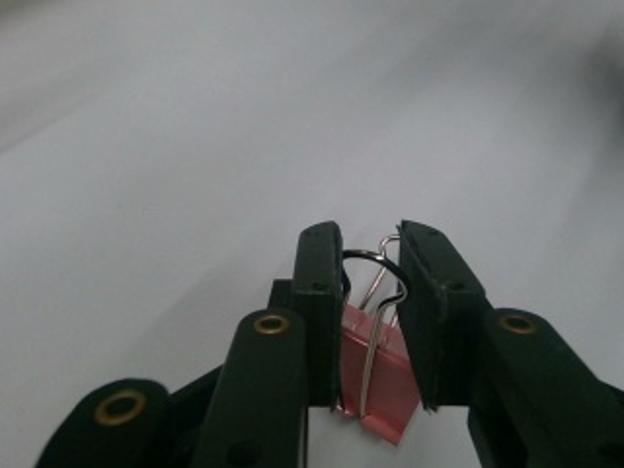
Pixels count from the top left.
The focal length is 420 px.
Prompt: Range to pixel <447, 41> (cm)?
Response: 22.5 cm

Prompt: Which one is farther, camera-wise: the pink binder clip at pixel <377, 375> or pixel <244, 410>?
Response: the pink binder clip at pixel <377, 375>

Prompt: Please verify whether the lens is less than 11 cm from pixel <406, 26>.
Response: no

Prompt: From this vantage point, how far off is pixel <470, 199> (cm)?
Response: 16.9 cm

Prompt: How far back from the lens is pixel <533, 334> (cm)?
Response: 6.7 cm

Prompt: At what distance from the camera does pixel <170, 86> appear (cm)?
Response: 19.3 cm

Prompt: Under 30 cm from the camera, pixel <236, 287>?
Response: yes

